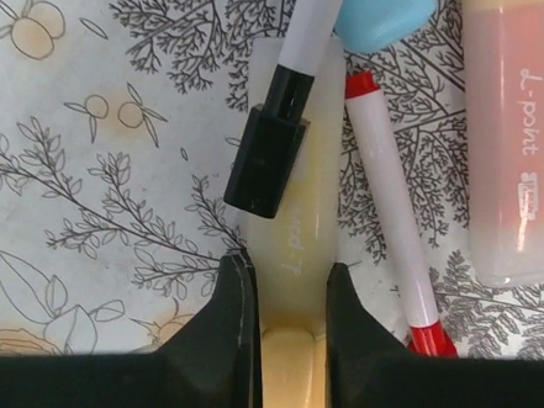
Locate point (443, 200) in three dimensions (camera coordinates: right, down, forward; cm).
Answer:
(4.8, -0.1, 14.6)

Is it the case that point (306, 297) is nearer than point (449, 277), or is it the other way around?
point (306, 297)

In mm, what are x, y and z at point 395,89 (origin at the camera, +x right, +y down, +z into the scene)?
(33, -30, 137)

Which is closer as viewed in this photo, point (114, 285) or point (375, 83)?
point (375, 83)

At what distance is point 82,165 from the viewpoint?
14.6 centimetres

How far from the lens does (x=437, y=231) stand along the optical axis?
14.9 cm

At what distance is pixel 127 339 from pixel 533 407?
0.478ft

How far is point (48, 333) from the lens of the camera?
16.2 cm

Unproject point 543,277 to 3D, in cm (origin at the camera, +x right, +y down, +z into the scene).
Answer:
(7.3, 2.0, 13.9)

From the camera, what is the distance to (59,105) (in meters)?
0.142

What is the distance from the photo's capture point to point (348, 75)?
136 millimetres

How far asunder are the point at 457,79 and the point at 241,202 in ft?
0.218

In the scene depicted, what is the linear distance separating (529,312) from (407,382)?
14.2 cm

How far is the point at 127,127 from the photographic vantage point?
5.62 inches

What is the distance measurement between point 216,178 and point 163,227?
21 mm

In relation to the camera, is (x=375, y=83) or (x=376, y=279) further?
(x=376, y=279)

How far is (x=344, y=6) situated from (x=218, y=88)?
0.132 ft

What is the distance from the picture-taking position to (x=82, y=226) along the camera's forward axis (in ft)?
0.497

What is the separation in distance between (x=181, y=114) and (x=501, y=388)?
0.121m

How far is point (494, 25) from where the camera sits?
0.118m

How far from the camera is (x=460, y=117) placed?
139 millimetres
